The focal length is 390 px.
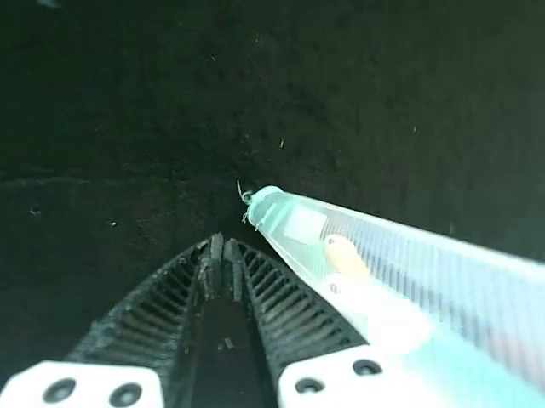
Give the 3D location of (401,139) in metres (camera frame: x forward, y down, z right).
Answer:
(0.230, -0.035, 0.082)

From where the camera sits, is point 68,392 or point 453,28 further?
point 453,28

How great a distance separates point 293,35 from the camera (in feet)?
0.800

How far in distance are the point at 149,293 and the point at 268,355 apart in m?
0.039

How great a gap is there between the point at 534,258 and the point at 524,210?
0.093 ft

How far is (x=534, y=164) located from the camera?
230mm

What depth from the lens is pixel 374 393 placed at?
7.3cm

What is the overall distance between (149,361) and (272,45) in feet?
0.688

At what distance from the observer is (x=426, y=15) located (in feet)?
0.782

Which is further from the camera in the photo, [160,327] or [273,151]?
[273,151]

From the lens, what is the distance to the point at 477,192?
0.753ft

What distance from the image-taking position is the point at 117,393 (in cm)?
7.3

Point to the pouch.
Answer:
[400,273]

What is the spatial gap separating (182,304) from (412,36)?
21.7 cm

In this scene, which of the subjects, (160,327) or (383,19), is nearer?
(160,327)

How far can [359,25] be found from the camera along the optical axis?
0.791ft

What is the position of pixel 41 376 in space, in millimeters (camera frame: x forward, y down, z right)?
(74, 34, -42)

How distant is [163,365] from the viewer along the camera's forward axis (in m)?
0.083
